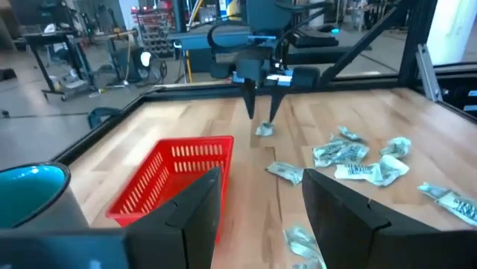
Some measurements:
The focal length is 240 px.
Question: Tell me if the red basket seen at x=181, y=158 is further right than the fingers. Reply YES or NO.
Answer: NO

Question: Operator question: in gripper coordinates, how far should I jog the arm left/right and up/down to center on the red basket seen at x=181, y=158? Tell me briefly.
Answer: Move 3.9in to the left and 3.8in down.

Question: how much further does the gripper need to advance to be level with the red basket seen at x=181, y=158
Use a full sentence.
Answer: In the gripper's forward direction, the gap from the tips to the red basket seen at x=181, y=158 measures 9.0in.

